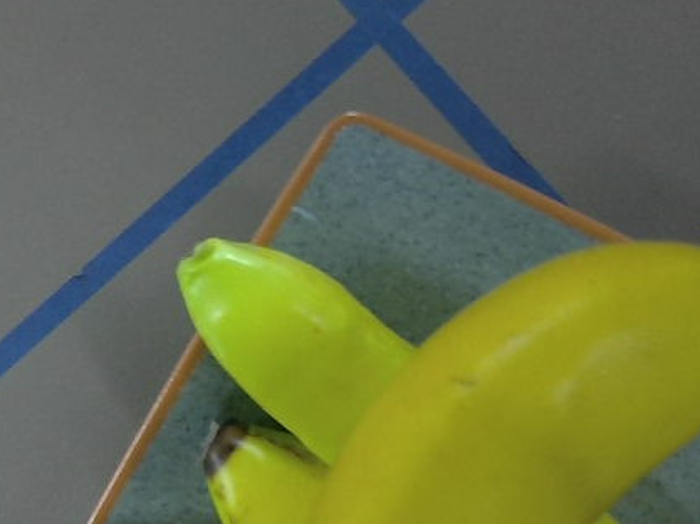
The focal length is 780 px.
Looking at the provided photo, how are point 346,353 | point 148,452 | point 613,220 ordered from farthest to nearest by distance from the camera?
point 613,220 > point 148,452 > point 346,353

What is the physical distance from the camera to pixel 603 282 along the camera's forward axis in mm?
128

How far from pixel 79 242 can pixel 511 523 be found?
0.665 ft

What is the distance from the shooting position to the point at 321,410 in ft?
0.588

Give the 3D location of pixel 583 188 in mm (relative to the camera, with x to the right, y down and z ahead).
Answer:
(73, -23, 253)

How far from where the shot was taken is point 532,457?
117 millimetres

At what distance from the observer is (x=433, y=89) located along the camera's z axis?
0.860ft

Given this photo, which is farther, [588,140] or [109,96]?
[109,96]

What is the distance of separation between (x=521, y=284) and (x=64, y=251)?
19.2cm

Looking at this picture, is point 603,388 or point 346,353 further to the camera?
point 346,353

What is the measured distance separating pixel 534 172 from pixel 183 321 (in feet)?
0.415

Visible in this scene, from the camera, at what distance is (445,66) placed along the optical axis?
0.263 metres

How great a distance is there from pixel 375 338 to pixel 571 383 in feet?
0.224

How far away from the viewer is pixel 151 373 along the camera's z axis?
265 mm

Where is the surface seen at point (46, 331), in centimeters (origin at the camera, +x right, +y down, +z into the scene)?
(-10.8, 2.5, 27.1)

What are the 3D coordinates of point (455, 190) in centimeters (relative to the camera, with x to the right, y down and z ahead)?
(2.6, -1.8, 19.8)

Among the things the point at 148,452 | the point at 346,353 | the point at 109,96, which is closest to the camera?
the point at 346,353

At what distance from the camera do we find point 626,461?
124mm

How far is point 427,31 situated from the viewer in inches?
10.41

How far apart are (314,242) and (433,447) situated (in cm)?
9.5

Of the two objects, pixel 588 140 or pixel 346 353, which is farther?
pixel 588 140

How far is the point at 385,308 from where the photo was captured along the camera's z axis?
8.21 inches

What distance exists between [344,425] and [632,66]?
15.4cm
